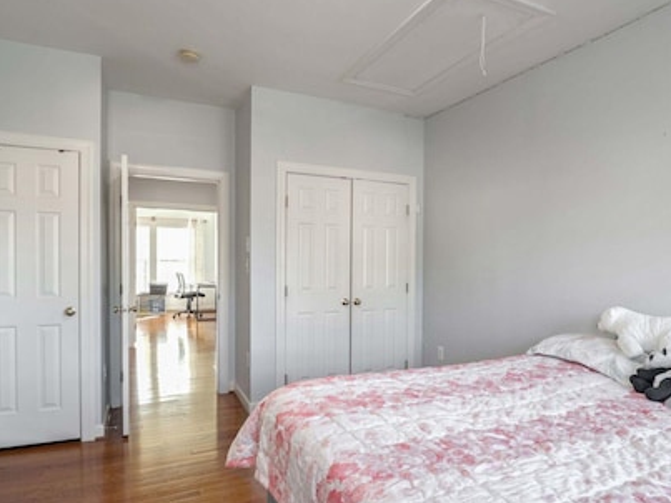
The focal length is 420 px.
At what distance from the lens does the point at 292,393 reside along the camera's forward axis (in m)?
1.87

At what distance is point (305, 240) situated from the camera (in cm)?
391

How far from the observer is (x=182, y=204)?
6967 mm

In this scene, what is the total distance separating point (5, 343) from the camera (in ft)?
10.5

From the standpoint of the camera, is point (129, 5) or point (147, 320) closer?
point (129, 5)

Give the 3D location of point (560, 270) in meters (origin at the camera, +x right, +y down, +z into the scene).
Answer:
(1.59, 0.14, 2.80)

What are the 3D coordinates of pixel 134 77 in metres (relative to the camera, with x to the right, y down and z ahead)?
(-1.59, -1.41, 3.64)

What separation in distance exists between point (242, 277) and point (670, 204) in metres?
3.36

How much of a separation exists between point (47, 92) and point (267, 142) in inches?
60.3

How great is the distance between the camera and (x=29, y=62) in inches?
126

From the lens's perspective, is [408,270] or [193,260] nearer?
[408,270]

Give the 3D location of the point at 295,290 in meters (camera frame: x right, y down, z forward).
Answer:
(-0.33, 0.35, 3.86)

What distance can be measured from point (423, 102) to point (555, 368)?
2.70 m

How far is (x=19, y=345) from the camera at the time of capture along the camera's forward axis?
3221mm

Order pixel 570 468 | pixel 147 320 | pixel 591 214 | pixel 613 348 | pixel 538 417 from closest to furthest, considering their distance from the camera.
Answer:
1. pixel 570 468
2. pixel 538 417
3. pixel 613 348
4. pixel 591 214
5. pixel 147 320

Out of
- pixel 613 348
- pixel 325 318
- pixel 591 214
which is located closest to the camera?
pixel 613 348

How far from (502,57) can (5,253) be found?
3735 mm

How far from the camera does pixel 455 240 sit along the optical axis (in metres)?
3.91

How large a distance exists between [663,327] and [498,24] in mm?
1986

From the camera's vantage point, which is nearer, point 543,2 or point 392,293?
point 543,2

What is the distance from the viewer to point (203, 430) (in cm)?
343

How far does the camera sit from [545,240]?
293 centimetres

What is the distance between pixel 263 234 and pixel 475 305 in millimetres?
1956
